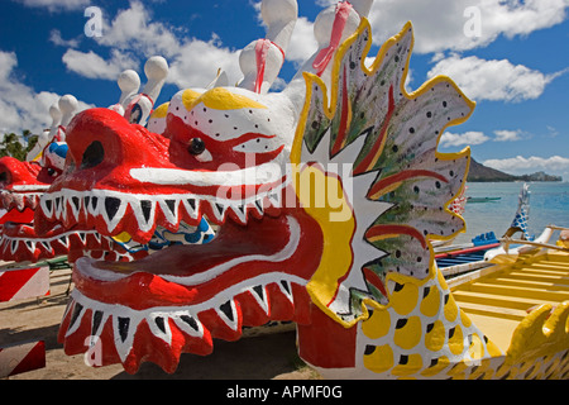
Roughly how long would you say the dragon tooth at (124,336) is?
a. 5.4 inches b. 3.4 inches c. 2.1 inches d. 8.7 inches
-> b. 3.4 inches
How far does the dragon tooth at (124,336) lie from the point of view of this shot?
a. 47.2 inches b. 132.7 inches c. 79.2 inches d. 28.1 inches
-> a. 47.2 inches
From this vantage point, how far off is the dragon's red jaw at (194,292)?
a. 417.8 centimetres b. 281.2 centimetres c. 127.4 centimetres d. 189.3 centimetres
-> c. 127.4 centimetres
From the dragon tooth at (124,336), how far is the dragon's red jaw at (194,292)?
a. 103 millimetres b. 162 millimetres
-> b. 162 millimetres
